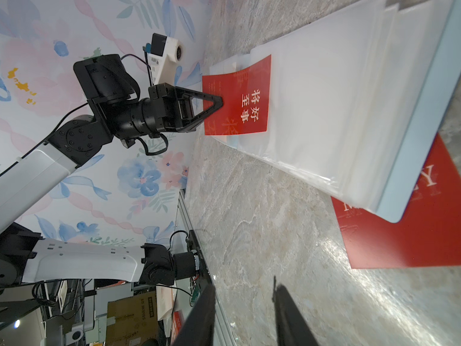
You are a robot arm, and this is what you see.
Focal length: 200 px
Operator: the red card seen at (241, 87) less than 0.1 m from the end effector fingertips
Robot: no
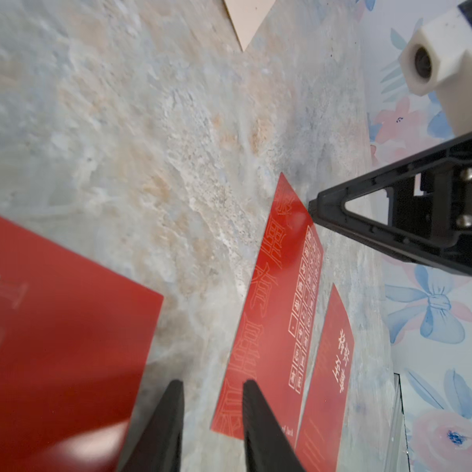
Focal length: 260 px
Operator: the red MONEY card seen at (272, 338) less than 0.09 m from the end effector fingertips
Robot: yes
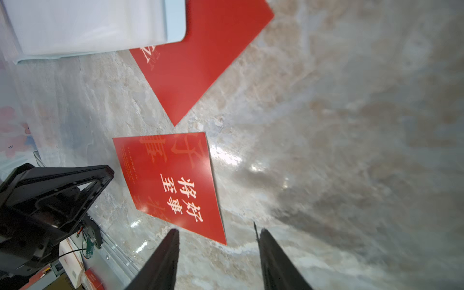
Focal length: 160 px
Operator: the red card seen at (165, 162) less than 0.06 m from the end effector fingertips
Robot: no
